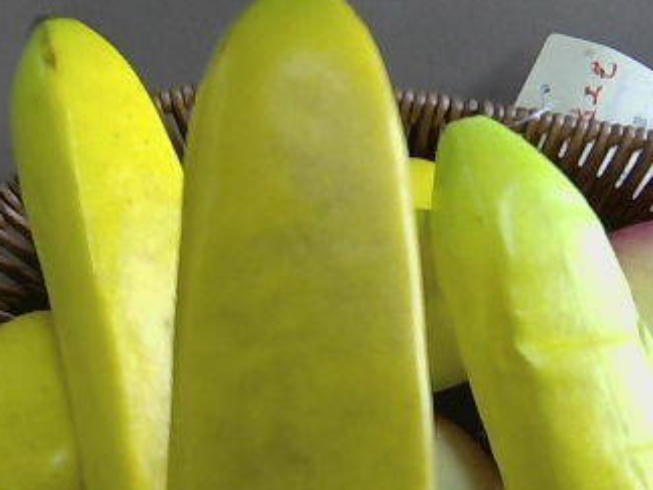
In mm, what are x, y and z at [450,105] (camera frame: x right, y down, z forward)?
(34, -39, 268)

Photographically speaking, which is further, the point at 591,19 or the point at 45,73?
the point at 591,19

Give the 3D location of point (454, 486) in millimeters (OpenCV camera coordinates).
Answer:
(30, 57, 226)

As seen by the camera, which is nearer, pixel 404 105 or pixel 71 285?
pixel 71 285

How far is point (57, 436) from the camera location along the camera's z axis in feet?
0.717

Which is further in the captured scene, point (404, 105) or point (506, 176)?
point (404, 105)

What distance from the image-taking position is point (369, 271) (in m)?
0.114

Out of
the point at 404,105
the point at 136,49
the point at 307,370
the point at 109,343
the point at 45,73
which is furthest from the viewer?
the point at 136,49

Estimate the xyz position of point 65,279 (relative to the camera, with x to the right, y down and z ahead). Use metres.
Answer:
(-0.061, 0.008, 0.212)

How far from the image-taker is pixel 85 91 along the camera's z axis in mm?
222

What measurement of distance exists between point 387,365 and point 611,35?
23.7cm

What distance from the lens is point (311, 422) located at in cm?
11.0

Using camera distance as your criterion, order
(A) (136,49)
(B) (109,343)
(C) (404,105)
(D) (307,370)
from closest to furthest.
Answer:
(D) (307,370) → (B) (109,343) → (C) (404,105) → (A) (136,49)

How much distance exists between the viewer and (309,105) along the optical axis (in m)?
0.118

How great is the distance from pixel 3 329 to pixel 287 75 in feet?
0.506

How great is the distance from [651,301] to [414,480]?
13.8 centimetres

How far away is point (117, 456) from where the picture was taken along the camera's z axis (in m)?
0.201

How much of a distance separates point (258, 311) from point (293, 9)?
43mm

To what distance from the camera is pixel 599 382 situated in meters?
0.201

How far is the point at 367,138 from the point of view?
118 mm

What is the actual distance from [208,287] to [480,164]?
0.380 ft

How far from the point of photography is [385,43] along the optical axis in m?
0.315

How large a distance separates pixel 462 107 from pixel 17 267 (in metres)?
0.136
